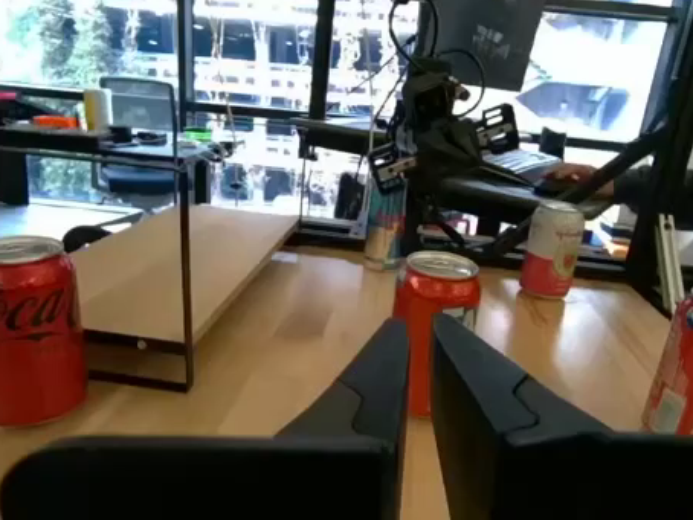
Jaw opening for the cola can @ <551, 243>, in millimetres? 63 mm.
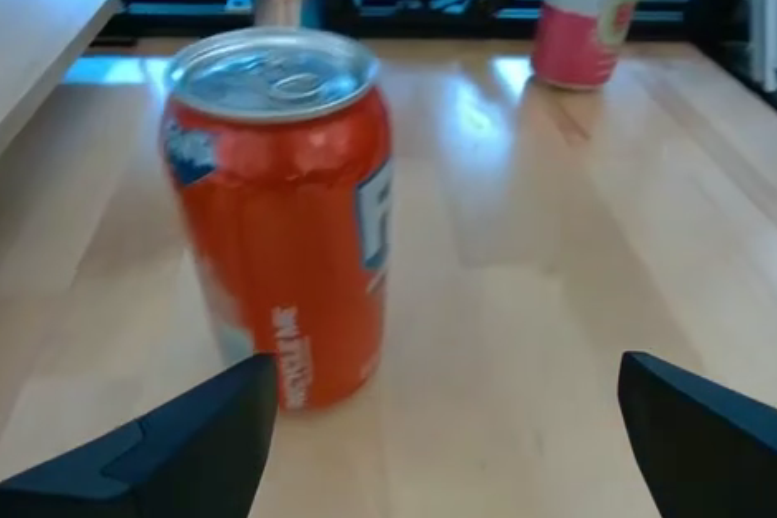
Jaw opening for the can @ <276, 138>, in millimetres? 58 mm.
